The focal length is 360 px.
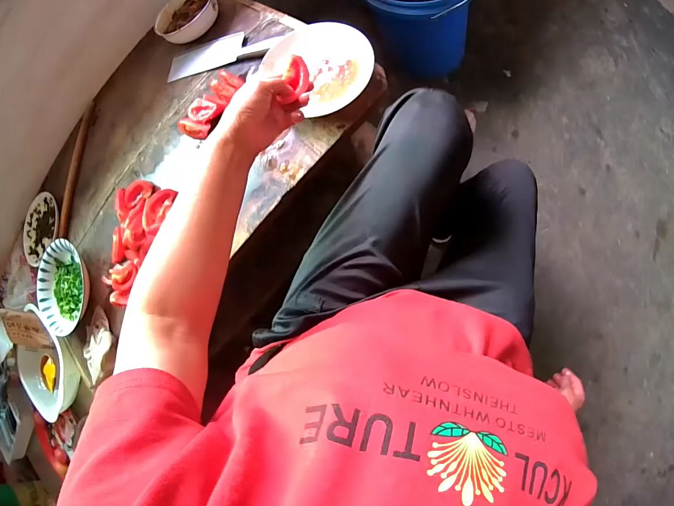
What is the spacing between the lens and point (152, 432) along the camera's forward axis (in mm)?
178

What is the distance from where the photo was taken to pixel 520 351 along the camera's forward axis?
379 mm

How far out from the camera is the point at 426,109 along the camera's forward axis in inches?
14.20

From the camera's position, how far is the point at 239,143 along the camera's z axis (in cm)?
34.1

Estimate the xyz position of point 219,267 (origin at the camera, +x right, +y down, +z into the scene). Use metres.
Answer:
(-0.112, 0.014, 0.327)

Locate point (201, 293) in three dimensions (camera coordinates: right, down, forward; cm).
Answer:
(-12.1, 3.6, 30.1)

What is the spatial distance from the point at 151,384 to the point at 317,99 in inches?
16.97

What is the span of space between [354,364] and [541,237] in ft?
3.072

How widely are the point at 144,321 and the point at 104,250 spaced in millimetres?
459

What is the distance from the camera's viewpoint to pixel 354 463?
6.57 inches

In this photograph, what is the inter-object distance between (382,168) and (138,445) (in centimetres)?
34.5

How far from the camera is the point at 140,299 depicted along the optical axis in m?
0.276

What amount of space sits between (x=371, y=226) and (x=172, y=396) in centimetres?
25.9

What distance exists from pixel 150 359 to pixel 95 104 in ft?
2.537

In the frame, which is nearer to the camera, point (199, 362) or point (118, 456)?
point (118, 456)

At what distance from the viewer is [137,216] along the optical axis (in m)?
0.547

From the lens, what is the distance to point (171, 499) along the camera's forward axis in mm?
131

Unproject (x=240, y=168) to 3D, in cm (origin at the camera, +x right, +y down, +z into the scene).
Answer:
(-9.9, -8.7, 34.8)

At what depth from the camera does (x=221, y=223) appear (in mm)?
329
